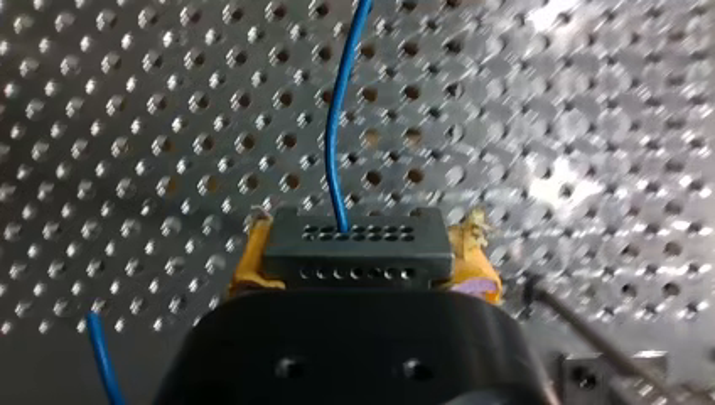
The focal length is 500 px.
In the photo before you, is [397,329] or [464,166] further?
[464,166]

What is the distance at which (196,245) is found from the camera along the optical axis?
0.25 metres

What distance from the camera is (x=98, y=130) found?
9.66 inches

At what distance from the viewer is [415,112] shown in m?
0.24

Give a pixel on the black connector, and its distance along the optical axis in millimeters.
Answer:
[354, 243], 114 millimeters

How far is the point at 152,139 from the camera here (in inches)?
9.59

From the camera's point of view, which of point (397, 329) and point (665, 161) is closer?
point (397, 329)

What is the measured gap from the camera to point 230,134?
0.24 m

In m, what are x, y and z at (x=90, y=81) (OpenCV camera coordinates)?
(-0.126, -0.060, 0.241)

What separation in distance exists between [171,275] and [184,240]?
0.76 inches

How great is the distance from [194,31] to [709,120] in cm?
24.2

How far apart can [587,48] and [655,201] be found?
0.257ft

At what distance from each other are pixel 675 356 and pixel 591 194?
91mm

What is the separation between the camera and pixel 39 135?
245 mm

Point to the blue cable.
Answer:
[334, 120]

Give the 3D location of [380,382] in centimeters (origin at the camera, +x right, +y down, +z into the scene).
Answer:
(0.3, 2.4, 6.9)

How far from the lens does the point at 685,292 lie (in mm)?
243

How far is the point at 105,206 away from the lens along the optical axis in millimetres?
249
